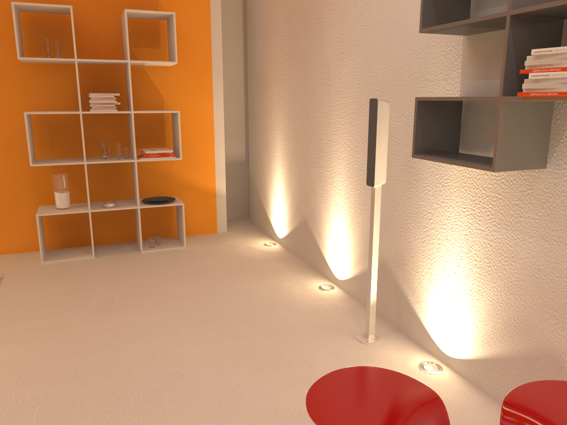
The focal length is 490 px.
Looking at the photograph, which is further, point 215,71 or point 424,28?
point 215,71

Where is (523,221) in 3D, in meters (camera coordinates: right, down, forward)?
(0.96, 0.03, 1.97)

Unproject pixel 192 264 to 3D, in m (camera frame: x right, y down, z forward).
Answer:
(-0.74, 0.42, 3.99)

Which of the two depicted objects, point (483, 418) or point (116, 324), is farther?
point (116, 324)

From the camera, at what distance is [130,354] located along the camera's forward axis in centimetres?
258

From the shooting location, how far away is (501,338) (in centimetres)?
213

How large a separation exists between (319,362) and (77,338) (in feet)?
4.49

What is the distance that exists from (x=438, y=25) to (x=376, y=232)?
3.47 feet

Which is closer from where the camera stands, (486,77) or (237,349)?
(486,77)

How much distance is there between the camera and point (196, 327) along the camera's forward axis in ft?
9.50

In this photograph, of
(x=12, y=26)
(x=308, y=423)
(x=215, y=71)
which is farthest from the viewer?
(x=215, y=71)

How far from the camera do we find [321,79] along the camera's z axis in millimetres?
3494

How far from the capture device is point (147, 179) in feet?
15.0

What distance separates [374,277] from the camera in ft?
8.76

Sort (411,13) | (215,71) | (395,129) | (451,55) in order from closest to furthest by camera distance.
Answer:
(451,55) → (411,13) → (395,129) → (215,71)

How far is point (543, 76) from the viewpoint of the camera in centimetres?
151

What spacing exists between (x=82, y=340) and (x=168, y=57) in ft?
8.82

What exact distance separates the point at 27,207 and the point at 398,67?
3.33m

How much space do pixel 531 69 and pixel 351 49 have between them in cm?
167

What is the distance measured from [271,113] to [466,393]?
2993 mm

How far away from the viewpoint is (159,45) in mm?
4362

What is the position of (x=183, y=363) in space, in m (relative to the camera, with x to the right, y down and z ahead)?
(-0.51, 0.77, 2.50)

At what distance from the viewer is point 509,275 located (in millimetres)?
2057
